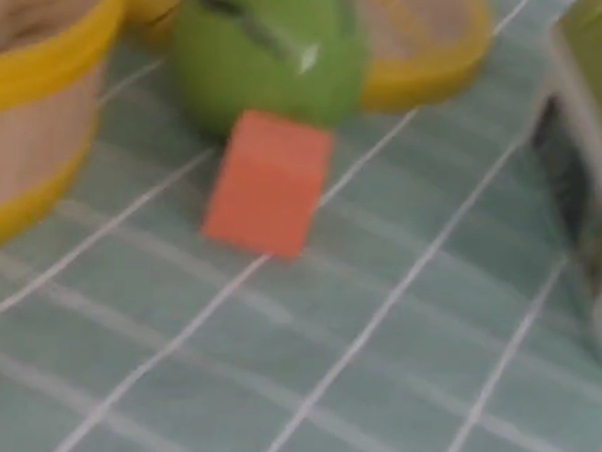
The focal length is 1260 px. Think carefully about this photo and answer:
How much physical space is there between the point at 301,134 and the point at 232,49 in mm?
43

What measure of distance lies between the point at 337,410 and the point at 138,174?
0.138 meters

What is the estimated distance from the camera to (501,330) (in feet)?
1.572

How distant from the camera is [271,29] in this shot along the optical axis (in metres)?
0.491

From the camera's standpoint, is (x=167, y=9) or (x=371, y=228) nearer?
(x=371, y=228)

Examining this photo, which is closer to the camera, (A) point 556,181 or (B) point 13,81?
(B) point 13,81

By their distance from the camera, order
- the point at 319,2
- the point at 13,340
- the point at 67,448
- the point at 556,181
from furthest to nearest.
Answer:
the point at 556,181 → the point at 319,2 → the point at 13,340 → the point at 67,448

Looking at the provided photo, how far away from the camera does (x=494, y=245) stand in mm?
530

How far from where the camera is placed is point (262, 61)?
49.3 cm

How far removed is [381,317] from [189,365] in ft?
0.268

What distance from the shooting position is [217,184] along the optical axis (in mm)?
468

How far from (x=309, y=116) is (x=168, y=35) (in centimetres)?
6.6

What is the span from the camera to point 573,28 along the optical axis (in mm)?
543

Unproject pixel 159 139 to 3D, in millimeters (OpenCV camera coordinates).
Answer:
(-56, -35, 526)

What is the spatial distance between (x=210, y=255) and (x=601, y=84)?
0.574ft

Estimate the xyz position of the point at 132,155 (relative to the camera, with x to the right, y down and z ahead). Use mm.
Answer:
(-64, -27, 511)

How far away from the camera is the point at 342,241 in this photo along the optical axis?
501 mm

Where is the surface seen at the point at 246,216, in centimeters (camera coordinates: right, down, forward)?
(-1.9, -0.3, 47.1)

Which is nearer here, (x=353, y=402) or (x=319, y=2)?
(x=353, y=402)

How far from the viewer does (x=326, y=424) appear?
408mm

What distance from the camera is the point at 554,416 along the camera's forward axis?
0.444 meters

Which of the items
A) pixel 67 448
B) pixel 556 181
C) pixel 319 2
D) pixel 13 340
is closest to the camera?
pixel 67 448

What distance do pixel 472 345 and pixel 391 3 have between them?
21.9 centimetres
